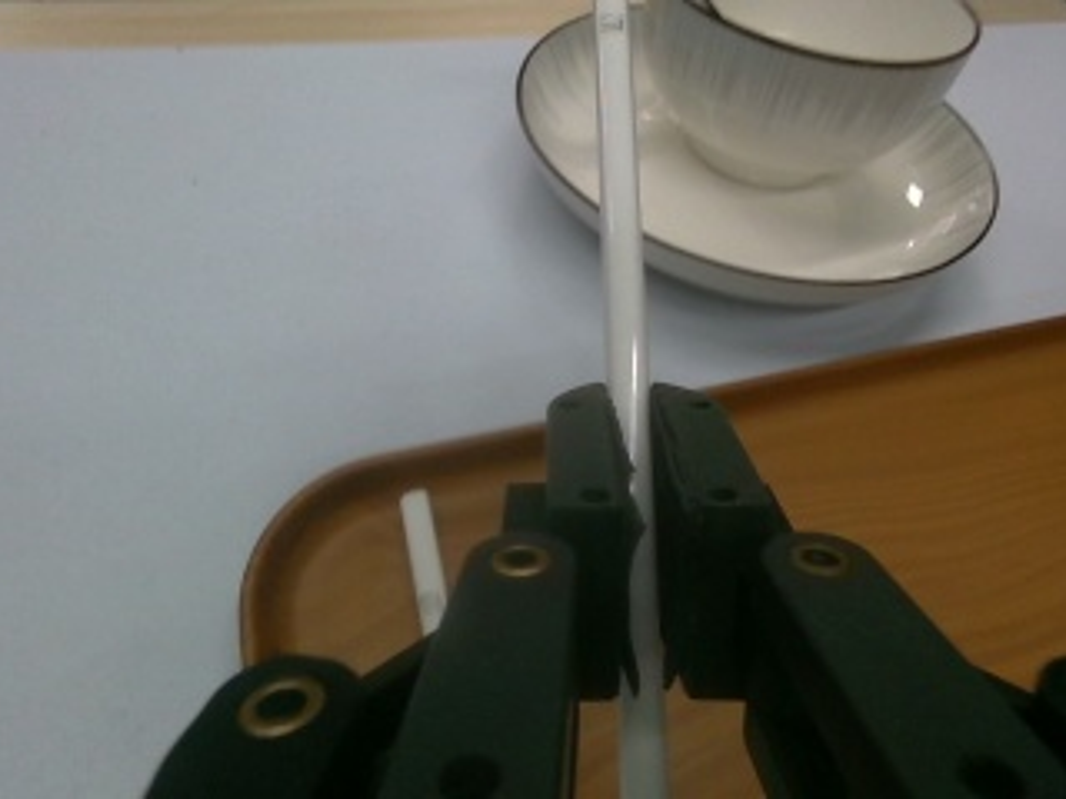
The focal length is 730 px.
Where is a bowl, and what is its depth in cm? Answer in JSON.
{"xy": [811, 78], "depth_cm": 21.6}
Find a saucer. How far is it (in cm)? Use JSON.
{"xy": [854, 234], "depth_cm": 26.9}
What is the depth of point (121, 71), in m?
0.290
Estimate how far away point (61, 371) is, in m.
0.197
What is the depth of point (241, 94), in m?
0.291
